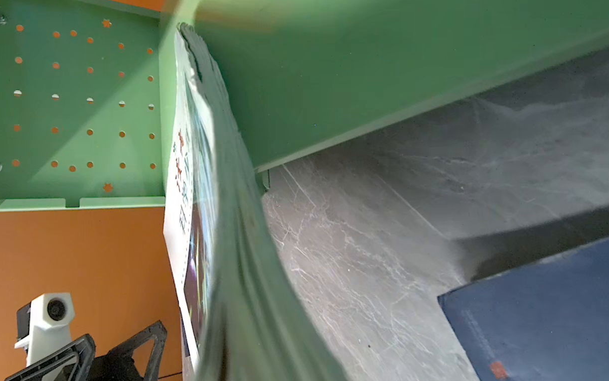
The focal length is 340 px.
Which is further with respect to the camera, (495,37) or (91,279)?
(91,279)

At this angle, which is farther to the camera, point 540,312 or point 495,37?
point 540,312

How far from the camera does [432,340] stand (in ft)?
0.799

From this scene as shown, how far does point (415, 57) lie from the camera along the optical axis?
9.9 cm

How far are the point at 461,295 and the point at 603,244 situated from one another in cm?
6.0

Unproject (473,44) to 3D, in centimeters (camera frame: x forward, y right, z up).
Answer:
(8.7, 3.9, 3.2)

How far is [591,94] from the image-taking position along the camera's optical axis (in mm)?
179

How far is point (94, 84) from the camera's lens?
0.300 metres

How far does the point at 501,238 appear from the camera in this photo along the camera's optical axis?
0.211 m

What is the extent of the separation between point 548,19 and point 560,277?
0.456 ft

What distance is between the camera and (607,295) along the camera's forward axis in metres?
0.169

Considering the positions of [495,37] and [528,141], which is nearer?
[495,37]

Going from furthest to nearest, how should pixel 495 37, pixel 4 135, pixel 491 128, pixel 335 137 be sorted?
1. pixel 4 135
2. pixel 491 128
3. pixel 335 137
4. pixel 495 37

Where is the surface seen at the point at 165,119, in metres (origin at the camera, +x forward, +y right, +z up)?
(0.324, -0.143, 0.068)

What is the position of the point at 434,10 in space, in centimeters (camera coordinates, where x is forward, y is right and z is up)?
(9.4, 3.3, 4.4)

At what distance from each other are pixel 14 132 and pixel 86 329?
1.731ft

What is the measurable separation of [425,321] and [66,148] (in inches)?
12.65

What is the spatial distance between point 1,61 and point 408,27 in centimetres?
33.9

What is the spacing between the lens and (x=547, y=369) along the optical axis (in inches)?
7.22

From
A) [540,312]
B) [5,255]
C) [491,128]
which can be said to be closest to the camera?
[540,312]

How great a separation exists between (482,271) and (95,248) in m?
0.698

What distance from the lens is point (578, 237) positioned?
0.187 metres

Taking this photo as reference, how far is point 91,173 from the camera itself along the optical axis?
11.37 inches
